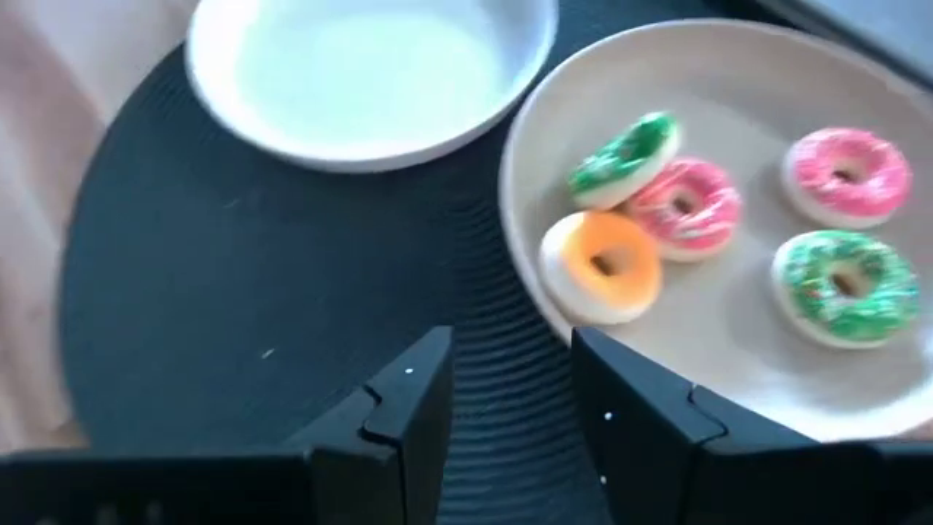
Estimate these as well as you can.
(1) Assuming x increases rightward, does the beige plate seen at [755, 85] have a smaller x-coordinate than the image's centre pixel?
Solution: no
(2) Suppose each object is pasted where the other one was. Is the tiny orange-yellow sprinkled donut seen at [601, 261] now to the right or left of the green-cream donut seen at [860, 315]?
Solution: right
(3) Suppose the frame were flipped horizontally; would the green-cream donut seen at [860, 315] then be rightward of the pink donut seen at [685, 209]?
Solution: no
(4) Viewing this photo on a small screen that starts at the top and scrolls down, which of the pink donut seen at [685, 209] or the green-cream donut seen at [860, 315] comes into view first?
Solution: the pink donut
(5) Scanning this photo from bottom to top, which do you reach first, the pink donut seen at [685, 209] or the green-cream donut seen at [860, 315]?
Solution: the green-cream donut
(6) If the beige plate seen at [755, 85] were dragged vertically to the bottom of the photo, would the bottom-right quarter contain it?
Solution: yes
